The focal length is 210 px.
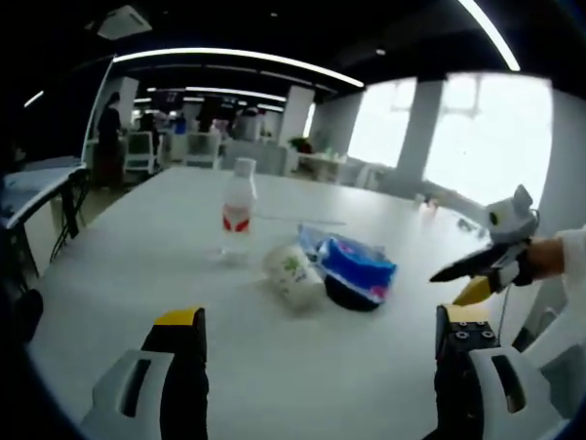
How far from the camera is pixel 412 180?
261.6cm

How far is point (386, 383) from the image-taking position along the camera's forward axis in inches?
6.56

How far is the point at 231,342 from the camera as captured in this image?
20.5 cm

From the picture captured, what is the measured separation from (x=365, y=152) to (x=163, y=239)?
403.4 centimetres

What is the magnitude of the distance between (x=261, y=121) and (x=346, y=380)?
2878 millimetres

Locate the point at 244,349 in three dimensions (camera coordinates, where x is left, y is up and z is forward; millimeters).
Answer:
(60, -147, 199)

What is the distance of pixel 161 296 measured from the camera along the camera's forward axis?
0.778 ft

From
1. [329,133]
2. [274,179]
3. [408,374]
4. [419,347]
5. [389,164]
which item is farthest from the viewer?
[329,133]

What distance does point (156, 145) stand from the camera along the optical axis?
2160 millimetres

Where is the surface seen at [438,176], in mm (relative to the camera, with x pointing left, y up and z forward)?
(-1892, 590, 2194)

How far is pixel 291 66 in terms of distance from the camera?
397.4cm

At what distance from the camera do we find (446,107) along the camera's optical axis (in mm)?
1952

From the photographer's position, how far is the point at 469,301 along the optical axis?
5.86 inches

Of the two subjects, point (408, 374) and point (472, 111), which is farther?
point (472, 111)

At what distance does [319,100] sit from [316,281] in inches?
254.76

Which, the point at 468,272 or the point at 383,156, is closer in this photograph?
the point at 468,272

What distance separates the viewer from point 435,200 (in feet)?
3.753

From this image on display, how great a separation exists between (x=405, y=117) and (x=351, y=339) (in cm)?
357.6

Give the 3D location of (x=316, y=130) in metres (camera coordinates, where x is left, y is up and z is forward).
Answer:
(-0.665, 2.721, 5.845)

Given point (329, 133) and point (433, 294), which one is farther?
point (329, 133)

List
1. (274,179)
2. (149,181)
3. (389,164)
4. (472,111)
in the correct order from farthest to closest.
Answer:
(389,164) → (472,111) → (274,179) → (149,181)

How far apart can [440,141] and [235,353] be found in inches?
120.01

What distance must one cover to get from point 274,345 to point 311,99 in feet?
19.764
